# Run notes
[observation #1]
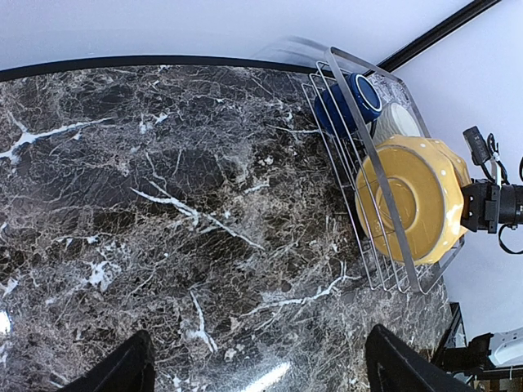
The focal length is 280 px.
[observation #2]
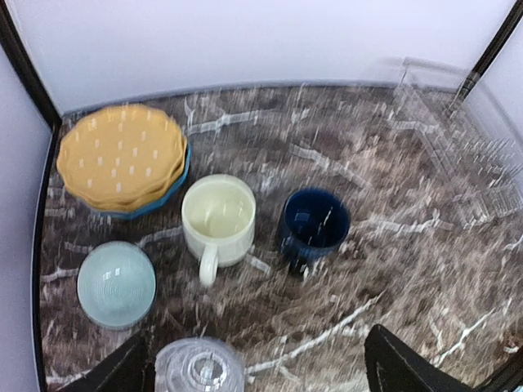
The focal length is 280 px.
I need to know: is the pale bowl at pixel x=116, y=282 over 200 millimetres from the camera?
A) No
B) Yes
B
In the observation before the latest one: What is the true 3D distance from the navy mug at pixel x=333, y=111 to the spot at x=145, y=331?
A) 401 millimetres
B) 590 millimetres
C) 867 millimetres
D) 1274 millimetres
A
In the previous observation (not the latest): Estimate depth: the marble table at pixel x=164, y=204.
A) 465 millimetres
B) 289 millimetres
B
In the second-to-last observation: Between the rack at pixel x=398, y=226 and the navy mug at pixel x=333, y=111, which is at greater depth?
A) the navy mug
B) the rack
A
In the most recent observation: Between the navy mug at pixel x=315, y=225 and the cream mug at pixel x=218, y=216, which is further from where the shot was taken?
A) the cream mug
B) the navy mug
B
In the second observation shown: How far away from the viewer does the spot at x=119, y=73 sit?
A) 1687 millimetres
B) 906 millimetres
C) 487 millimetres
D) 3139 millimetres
C
